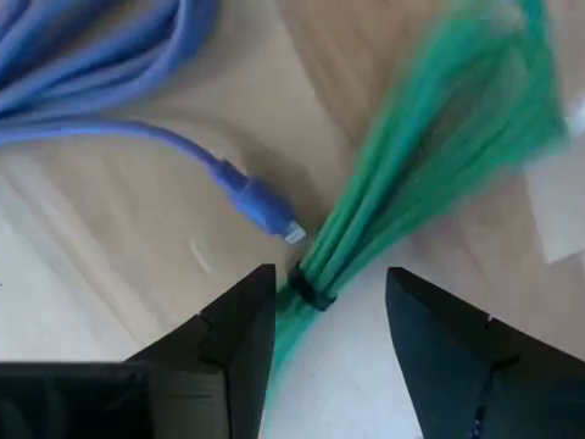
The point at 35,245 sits 4.3 in from the camera.
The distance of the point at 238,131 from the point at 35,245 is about 2.6 in.
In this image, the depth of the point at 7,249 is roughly 4.3 in.
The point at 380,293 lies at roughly 4.6 in from the camera.
